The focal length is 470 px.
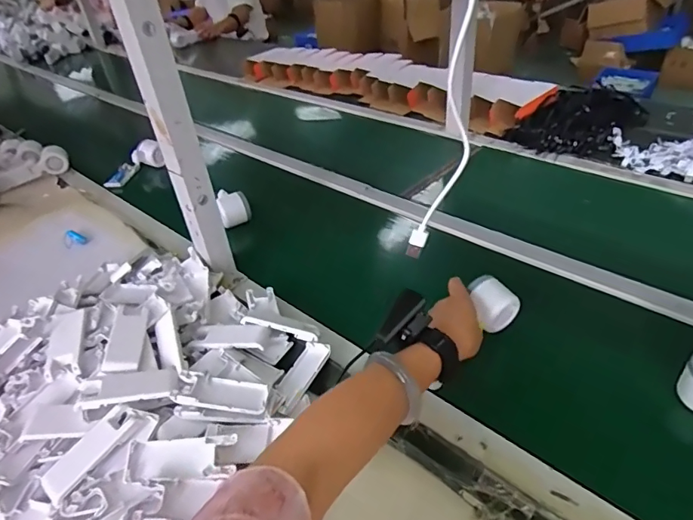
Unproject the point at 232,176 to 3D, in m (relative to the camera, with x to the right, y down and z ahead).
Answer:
(-0.221, -0.161, 0.903)

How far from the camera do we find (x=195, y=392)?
20.19 inches

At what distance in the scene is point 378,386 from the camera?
40.3 cm

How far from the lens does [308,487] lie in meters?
0.337

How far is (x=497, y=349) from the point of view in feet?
2.611

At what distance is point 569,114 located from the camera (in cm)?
111.6

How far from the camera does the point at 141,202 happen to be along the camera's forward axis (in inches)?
44.69

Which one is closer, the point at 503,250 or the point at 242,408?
the point at 242,408

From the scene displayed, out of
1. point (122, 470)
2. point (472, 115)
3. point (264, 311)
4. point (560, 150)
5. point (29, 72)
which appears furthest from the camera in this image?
point (29, 72)

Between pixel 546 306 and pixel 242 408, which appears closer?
pixel 242 408

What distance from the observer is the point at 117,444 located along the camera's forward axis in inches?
18.69

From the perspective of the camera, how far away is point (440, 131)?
1.158 m

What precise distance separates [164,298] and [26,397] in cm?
18.9

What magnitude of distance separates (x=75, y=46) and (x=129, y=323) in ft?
7.193

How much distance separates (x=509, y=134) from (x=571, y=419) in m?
0.638

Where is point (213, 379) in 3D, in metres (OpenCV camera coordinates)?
(-0.152, 0.137, 0.533)

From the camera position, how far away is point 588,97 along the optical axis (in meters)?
1.148

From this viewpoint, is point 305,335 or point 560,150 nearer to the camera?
point 305,335

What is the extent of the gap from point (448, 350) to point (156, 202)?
93.4cm

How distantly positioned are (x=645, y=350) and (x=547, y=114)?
63.1 cm

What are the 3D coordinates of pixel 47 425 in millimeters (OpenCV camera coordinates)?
(-318, 176, 498)

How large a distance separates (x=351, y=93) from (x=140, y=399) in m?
1.161

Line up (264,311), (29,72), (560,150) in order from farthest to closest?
(29,72) → (560,150) → (264,311)
